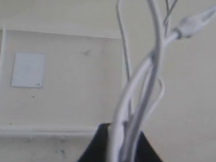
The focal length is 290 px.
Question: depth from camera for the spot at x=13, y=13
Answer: 10.9 inches

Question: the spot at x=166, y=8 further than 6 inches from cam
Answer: yes

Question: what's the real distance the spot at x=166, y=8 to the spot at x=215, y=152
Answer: 6.0 inches

